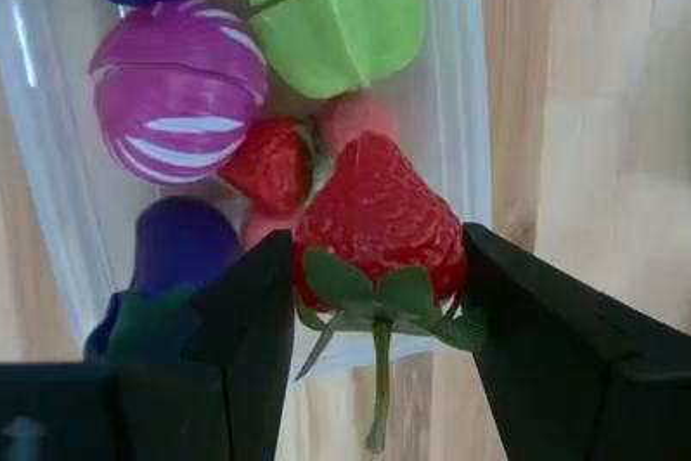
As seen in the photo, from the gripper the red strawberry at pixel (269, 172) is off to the left.
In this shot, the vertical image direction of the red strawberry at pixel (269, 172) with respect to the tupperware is down.
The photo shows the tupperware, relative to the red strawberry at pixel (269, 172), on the right.
